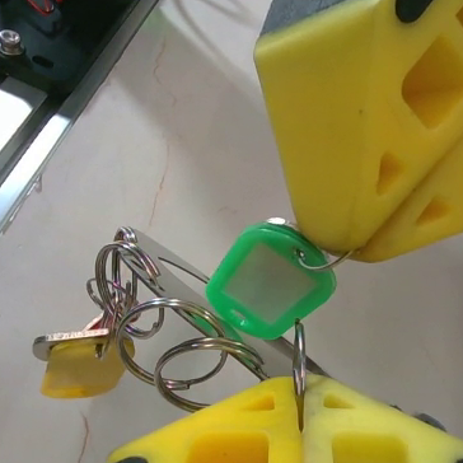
Operator: Drawing a vertical line through the green tag at column 269, row 289, how many of the yellow-tagged key at column 80, row 365 and the green tag at column 269, row 289 lie strictly to its left in the picture: one or none?
Robot: One.
Operator: Is the yellow-tagged key at column 80, row 365 closer to the image's right edge than to its left edge?
Robot: No.
